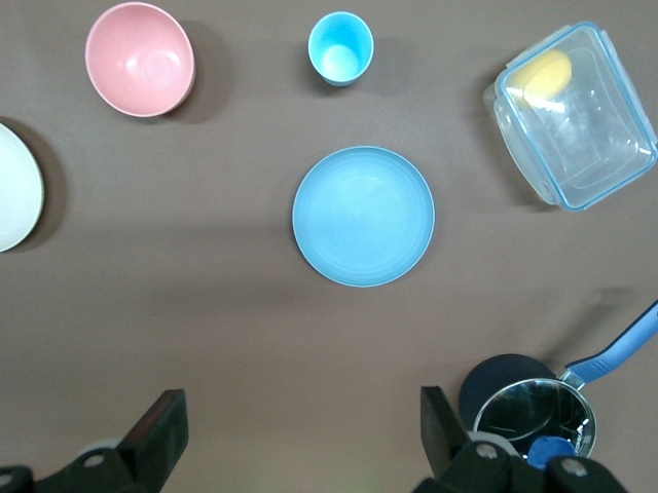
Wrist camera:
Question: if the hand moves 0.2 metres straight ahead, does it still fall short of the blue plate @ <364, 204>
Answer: yes

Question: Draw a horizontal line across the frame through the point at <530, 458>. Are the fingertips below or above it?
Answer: above

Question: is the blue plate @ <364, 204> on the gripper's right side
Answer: yes

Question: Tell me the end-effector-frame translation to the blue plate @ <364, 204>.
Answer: 0.062 metres to the right, 0.074 metres up, 0.422 metres forward

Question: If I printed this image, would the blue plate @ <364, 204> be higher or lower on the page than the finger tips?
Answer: higher

